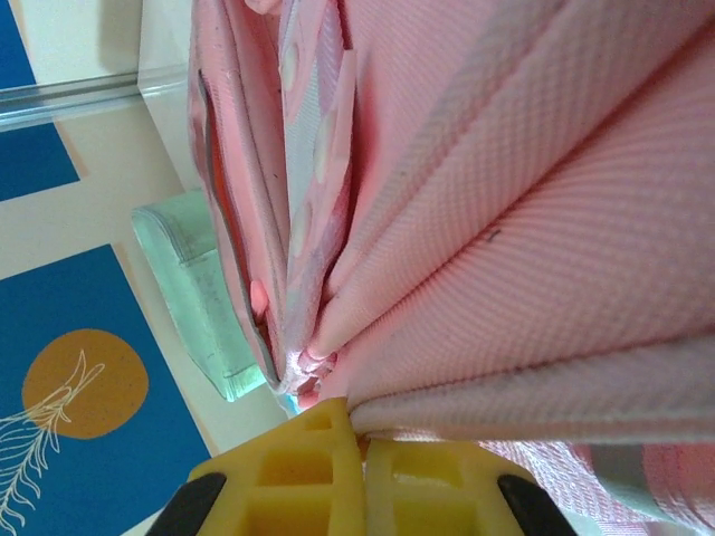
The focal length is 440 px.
Can you tell how far the spot at (96, 277) is from the camera?
=> Estimated at 67.5 cm.
I'm checking: the spot at (106, 312) further than 30 cm from the camera? Yes or no?
=> yes
Based on this photo, what's the distance between the spot at (70, 361) and the spot at (92, 365)?
=> It comes to 2.9 cm.
What depth does the camera see the spot at (70, 361) at?
=> 64.5 cm or so.
What is the distance between the camera and the spot at (32, 432)?
=> The camera is 61.3 cm from the spot at (32, 432).
In this image, which is closer: the spot at (30, 198) or the spot at (341, 439)?
=> It looks like the spot at (341, 439) is nearer.
Taking depth into account, what's the distance between the spot at (96, 277) and the spot at (106, 312)?
=> It's about 5.6 cm.
